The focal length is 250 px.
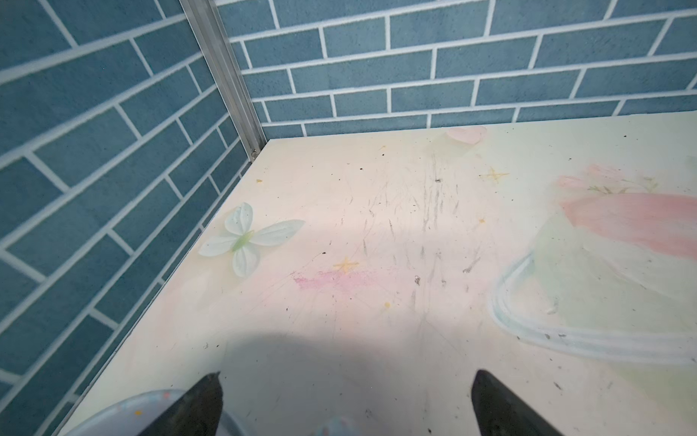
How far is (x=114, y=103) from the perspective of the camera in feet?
0.861

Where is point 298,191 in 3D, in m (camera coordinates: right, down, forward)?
(-0.066, -0.031, 0.334)

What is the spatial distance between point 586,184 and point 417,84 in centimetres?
24.1

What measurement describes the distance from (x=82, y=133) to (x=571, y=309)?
0.431m

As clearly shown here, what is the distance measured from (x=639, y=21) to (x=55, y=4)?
1.914ft

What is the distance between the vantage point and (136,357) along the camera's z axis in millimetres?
206

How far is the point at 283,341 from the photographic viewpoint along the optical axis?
19.6 cm

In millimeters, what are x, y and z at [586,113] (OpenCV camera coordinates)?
(335, -136, 363)

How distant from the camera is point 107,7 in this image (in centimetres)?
25.9

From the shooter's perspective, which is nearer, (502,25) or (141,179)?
(141,179)

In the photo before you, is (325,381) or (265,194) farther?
(265,194)

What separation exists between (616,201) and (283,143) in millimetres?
421

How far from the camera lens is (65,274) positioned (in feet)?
0.728

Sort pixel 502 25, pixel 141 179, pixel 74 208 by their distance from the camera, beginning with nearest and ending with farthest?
pixel 74 208 → pixel 141 179 → pixel 502 25

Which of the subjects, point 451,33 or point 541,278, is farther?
point 451,33

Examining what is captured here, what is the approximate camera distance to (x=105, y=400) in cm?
18.6

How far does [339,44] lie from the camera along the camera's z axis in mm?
369

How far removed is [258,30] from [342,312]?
389mm

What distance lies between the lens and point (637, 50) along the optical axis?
0.312 metres

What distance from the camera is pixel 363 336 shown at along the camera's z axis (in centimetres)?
18.9

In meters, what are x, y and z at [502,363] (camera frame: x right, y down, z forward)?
(0.101, 0.089, 0.163)

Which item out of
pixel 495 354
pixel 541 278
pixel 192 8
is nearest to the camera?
pixel 495 354

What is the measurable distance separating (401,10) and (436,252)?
29.5 centimetres
